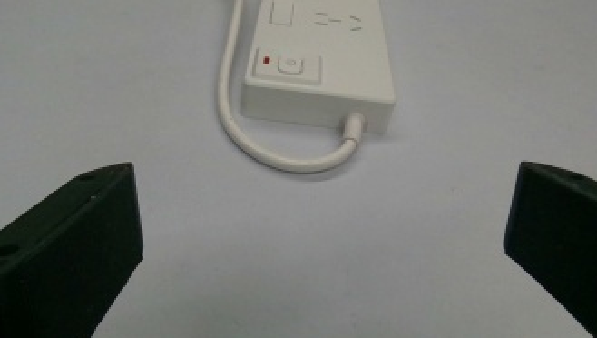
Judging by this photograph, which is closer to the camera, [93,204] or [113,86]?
[93,204]

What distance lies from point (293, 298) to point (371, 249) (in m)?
0.044

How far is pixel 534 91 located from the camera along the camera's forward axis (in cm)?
28.1

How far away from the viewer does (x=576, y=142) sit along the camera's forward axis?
0.816 feet

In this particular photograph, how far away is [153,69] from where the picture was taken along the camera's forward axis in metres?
0.248

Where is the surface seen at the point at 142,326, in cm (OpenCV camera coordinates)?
(-6.0, 6.0, 15.0)

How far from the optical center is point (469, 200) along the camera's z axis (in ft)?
0.689

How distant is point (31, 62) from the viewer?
0.238m

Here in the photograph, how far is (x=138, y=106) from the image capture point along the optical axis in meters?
0.225

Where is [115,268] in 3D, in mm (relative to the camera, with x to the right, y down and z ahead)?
(-38, 20, 81)

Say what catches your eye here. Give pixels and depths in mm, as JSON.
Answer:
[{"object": "white power strip", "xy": [322, 39], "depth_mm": 250}]

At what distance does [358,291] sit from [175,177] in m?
0.104

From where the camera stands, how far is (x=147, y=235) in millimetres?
175

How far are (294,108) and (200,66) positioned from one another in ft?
0.251

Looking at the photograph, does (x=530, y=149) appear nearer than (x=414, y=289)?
No

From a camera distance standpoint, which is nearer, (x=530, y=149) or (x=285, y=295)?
(x=285, y=295)

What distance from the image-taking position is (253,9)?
0.310 m

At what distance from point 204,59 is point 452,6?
233 millimetres
